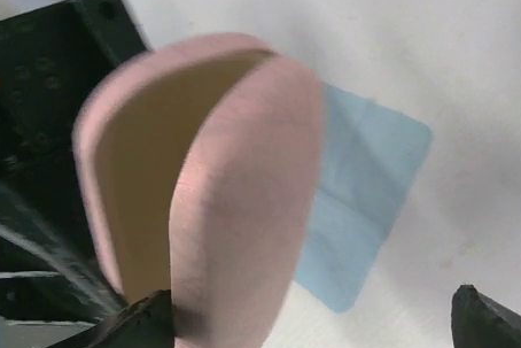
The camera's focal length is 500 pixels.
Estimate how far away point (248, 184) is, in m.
0.116
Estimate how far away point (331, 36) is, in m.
0.355
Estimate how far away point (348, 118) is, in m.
0.340
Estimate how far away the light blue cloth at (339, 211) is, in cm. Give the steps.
True size ≈ 13.4 cm
Endpoints: (308, 289), (381, 107)
Apparent size = √((381 − 308)² + (289 − 107)²) = 196 px
Distance = focal length × true size / apparent size = 500 × 13.4 / 196 = 34.2 cm
